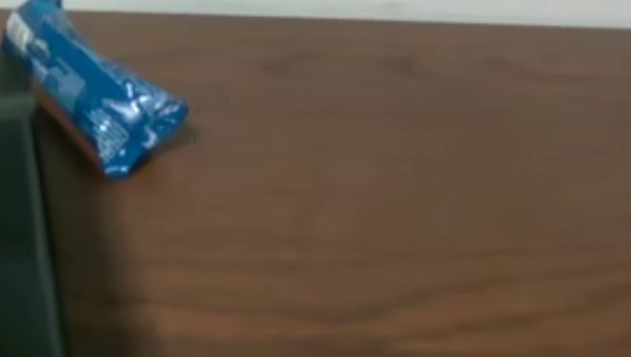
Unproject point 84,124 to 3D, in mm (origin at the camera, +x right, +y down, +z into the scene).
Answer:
(-131, -30, 420)

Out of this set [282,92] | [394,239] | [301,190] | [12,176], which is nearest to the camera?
[12,176]

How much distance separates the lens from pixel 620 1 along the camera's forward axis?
2.007 ft

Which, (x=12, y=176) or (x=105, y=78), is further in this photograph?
(x=105, y=78)

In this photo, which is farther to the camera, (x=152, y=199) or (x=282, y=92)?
(x=282, y=92)

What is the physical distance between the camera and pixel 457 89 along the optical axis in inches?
20.50

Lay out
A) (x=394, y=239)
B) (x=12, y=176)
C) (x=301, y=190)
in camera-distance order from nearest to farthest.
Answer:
(x=12, y=176), (x=394, y=239), (x=301, y=190)

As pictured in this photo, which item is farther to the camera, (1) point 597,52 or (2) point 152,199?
(1) point 597,52

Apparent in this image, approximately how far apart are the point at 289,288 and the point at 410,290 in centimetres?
5.6

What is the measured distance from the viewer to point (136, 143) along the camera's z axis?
0.413m

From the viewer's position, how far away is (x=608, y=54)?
0.579 meters

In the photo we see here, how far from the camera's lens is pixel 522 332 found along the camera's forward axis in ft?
1.118

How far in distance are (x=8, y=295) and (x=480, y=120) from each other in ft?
0.990

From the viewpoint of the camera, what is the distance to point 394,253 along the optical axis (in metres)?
0.379

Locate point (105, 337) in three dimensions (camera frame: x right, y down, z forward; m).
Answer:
(-0.089, 0.067, 0.322)

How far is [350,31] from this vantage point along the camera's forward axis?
593 mm

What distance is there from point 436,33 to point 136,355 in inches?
14.88

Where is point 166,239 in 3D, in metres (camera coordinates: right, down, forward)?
(-0.074, 0.030, 0.375)

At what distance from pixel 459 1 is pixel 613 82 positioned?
13.6 centimetres

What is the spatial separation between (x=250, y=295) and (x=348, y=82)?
217mm

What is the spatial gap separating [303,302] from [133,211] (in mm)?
106

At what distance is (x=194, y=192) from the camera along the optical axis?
1.337ft

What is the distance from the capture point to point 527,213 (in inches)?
16.17
